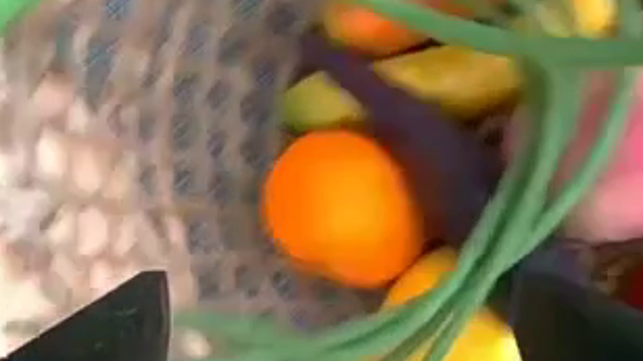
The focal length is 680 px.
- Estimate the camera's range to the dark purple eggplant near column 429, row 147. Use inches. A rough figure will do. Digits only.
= 11
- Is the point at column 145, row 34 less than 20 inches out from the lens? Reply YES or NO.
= YES
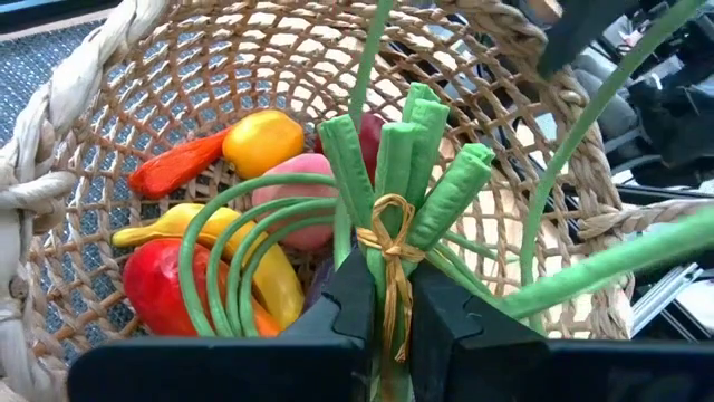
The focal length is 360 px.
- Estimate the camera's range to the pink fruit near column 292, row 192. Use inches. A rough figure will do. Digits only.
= 10
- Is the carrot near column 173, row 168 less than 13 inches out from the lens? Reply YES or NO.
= YES
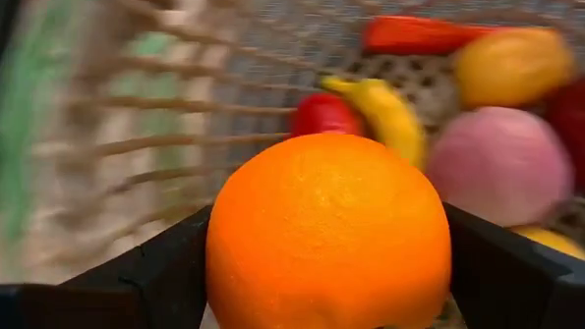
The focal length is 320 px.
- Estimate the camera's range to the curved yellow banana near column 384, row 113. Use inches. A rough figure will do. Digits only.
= 9
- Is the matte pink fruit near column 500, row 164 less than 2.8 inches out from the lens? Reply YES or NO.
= NO
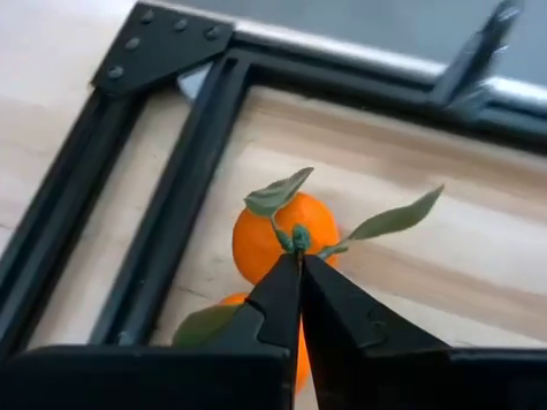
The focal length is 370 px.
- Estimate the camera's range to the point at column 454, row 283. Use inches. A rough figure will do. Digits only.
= 8
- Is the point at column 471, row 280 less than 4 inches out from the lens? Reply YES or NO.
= NO
